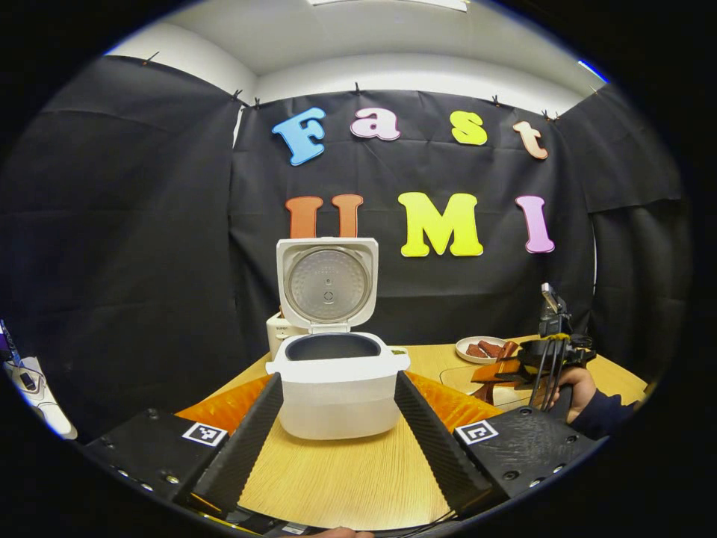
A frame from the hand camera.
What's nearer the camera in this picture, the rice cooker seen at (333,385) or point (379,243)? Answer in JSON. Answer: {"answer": "rice cooker seen at (333,385)"}
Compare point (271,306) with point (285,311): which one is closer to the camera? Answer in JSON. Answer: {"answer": "point (285,311)"}
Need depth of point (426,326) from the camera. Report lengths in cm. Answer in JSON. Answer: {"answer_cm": 89.2}
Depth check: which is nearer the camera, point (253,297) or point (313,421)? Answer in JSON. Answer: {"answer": "point (313,421)"}
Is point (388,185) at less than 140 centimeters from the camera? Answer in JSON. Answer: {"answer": true}
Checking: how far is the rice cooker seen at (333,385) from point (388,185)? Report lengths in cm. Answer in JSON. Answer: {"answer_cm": 86.3}
